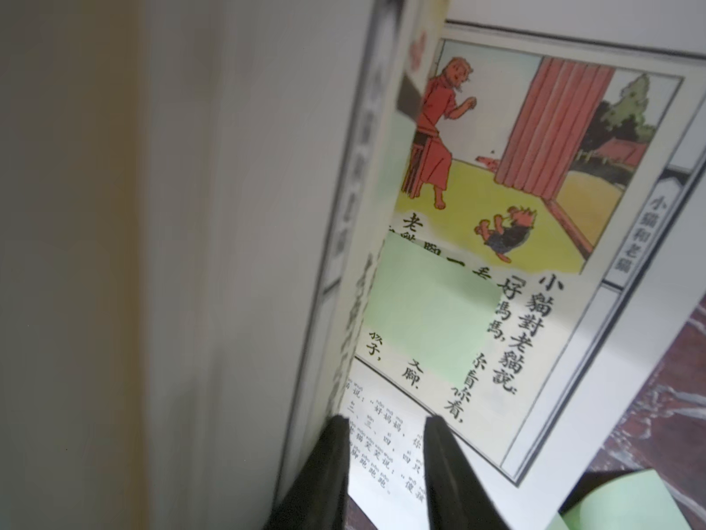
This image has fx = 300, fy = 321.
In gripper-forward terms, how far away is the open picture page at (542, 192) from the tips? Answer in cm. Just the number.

5.2

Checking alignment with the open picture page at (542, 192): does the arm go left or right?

right

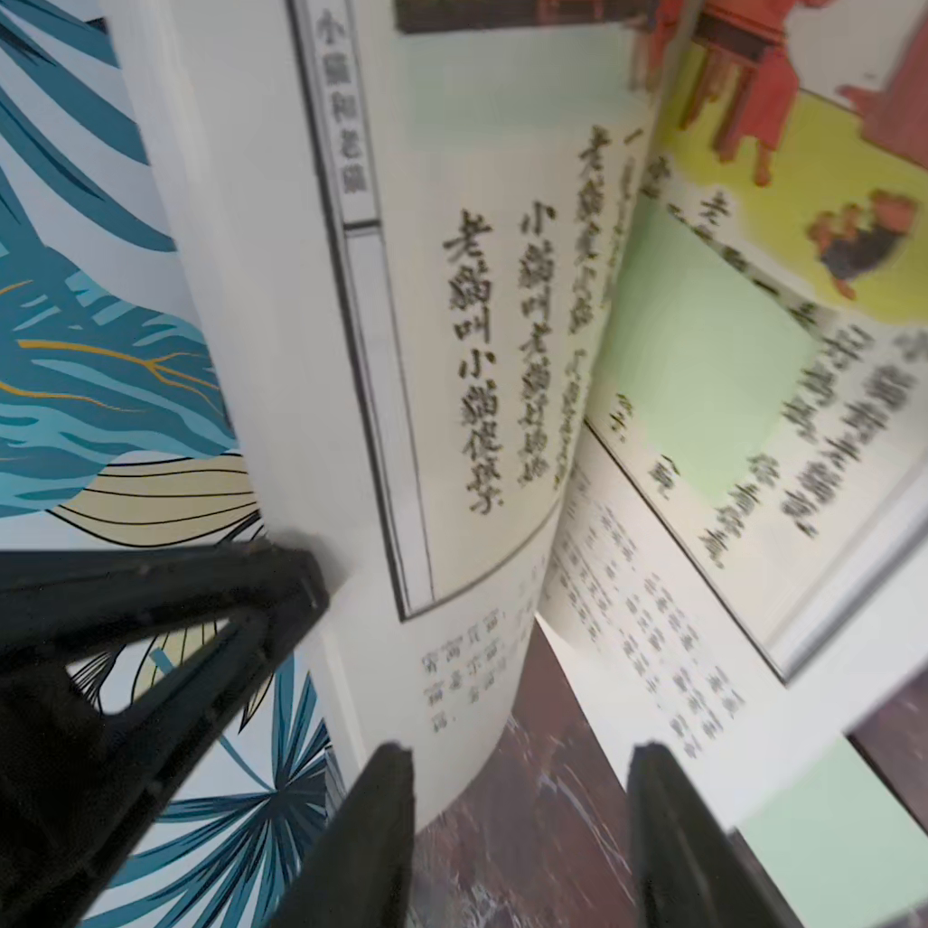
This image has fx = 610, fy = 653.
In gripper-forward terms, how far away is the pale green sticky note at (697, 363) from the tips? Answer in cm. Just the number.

10.0

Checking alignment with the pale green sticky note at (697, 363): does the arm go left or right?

right

